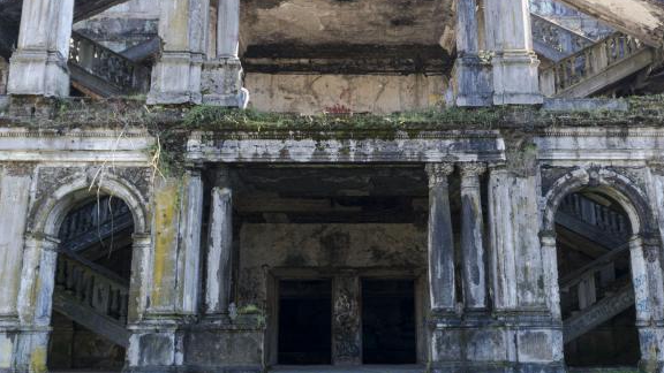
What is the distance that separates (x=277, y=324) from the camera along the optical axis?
17.8 m

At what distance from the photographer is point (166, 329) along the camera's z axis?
480 inches

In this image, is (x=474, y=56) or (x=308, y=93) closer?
(x=474, y=56)

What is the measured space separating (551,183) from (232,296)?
310 inches

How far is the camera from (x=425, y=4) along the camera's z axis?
54.4ft

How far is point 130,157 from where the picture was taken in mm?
13143

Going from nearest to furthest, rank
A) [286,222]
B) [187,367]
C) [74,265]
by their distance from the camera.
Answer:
[187,367]
[74,265]
[286,222]

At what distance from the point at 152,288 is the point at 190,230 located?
114 cm

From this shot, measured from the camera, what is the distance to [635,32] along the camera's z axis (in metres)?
15.9

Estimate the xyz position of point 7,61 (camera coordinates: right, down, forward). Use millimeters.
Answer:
(-7745, -2995, 17911)

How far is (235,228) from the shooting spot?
686 inches

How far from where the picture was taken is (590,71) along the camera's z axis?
55.2ft

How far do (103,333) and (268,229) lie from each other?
4655mm

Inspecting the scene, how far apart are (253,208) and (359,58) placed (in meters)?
4.68

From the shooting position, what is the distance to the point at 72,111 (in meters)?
13.2

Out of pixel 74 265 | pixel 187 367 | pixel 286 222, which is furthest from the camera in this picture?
pixel 286 222

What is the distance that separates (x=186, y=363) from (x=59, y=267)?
13.8ft

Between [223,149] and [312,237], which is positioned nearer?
[223,149]

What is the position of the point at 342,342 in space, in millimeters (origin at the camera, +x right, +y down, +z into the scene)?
(260, 3604, 17162)

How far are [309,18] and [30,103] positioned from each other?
6673 mm

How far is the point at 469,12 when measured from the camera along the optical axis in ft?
44.9

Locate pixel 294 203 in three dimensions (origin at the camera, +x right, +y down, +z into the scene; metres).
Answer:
(-0.85, 0.38, 17.03)

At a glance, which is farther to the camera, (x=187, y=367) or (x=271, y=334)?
(x=271, y=334)
